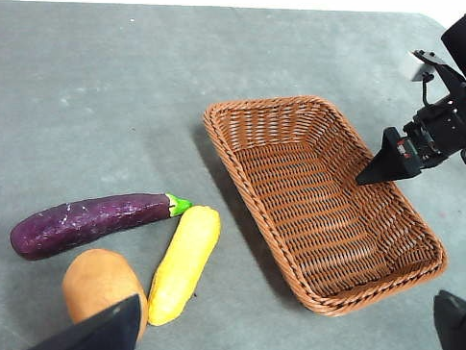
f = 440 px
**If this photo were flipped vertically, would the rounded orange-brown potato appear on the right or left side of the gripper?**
left

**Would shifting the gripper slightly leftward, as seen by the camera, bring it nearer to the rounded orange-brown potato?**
yes

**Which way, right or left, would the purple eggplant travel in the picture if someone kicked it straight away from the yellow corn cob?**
left

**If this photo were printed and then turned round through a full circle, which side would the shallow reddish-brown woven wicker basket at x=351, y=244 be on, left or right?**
right

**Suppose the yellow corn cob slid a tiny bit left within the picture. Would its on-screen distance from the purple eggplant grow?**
no

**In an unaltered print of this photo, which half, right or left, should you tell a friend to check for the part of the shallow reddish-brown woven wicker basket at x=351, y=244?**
right

